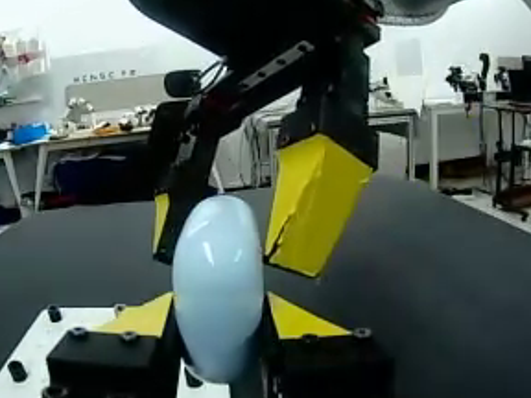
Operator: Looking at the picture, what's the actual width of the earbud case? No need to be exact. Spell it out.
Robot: twenty-four millimetres
